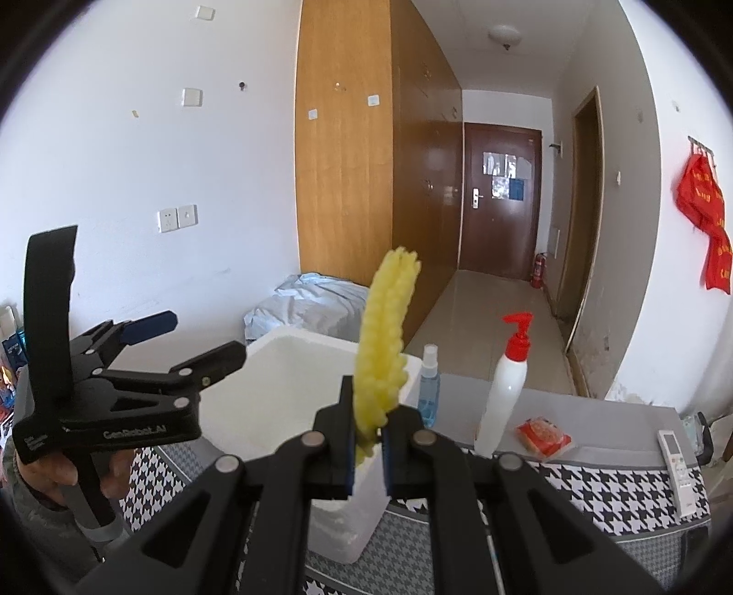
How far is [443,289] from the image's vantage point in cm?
291.2

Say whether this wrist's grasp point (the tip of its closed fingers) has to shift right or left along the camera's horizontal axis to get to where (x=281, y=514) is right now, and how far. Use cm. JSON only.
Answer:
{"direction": "left", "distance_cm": 2.0}

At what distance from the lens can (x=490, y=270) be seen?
3.503 meters

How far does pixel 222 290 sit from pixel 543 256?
344.9 centimetres

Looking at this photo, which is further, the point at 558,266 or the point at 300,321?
the point at 558,266

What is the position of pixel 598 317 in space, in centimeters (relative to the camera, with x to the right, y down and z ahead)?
(142.4, 3.6, 129.0)

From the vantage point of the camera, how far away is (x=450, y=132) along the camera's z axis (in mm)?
2269

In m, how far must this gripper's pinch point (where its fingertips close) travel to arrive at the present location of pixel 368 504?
0.121

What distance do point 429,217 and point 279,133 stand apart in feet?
3.912

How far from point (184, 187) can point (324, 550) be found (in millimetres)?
1205

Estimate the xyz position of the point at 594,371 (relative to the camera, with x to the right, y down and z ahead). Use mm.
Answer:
(1328, 352, 1206)

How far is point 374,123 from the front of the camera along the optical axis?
113.4 centimetres

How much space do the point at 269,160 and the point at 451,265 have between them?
8.383 ft

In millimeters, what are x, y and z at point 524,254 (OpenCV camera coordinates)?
(2067, -747, 3223)

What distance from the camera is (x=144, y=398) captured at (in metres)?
0.091

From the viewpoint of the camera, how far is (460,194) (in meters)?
3.230

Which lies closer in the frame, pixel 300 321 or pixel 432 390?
pixel 432 390

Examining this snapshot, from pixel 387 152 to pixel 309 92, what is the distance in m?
0.617

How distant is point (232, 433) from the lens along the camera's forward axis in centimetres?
17.4

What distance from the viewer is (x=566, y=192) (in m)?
2.098

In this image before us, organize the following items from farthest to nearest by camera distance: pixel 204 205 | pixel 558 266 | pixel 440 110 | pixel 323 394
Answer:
pixel 558 266
pixel 440 110
pixel 204 205
pixel 323 394

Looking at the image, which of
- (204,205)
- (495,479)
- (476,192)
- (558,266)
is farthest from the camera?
(476,192)

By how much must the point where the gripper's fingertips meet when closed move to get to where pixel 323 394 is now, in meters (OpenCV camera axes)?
(-0.052, 0.060, 0.187)

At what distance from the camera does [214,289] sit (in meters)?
1.131

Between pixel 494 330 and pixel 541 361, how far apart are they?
20.52 inches

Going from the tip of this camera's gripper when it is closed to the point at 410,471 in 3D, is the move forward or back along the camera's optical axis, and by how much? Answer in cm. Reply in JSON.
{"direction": "back", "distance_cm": 5.9}

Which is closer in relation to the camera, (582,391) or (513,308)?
(582,391)
